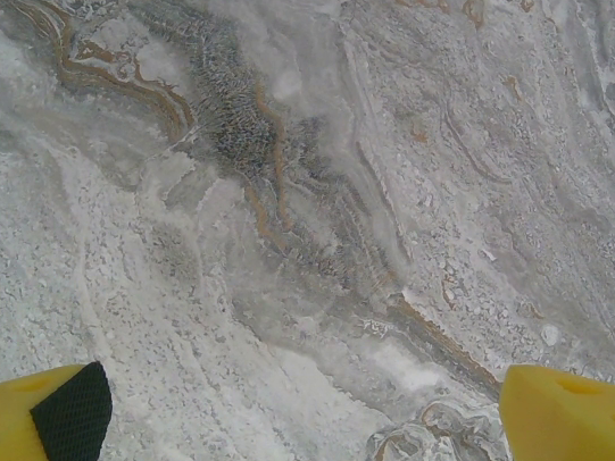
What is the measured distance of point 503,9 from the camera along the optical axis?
23.0 centimetres

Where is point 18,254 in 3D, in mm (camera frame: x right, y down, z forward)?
(-105, 9, 158)

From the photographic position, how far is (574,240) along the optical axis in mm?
235

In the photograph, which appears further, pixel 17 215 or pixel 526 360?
pixel 526 360

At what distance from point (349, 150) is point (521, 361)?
0.133 metres

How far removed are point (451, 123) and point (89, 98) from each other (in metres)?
0.162

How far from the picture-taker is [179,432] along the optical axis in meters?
0.172

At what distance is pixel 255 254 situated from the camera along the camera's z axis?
0.185 meters

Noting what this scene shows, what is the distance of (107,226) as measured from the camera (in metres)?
0.168

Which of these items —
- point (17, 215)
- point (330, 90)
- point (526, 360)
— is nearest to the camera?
point (17, 215)

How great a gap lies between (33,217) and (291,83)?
0.116 meters

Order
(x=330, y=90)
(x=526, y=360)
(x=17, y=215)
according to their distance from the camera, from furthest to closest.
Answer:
(x=526, y=360), (x=330, y=90), (x=17, y=215)

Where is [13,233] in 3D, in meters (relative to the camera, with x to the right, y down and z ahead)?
(-0.107, 0.001, 0.158)

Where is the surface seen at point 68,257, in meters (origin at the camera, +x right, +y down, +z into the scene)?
(-0.089, 0.010, 0.163)

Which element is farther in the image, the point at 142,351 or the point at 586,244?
the point at 586,244

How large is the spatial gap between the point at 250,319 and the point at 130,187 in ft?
0.233

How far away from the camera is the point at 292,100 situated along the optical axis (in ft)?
0.634

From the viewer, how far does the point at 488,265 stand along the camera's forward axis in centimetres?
21.8

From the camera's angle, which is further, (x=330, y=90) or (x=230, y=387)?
(x=330, y=90)

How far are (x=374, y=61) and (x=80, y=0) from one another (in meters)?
0.126

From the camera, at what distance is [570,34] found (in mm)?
243

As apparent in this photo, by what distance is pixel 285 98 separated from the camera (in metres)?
0.192

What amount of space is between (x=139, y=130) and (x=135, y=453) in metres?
0.124
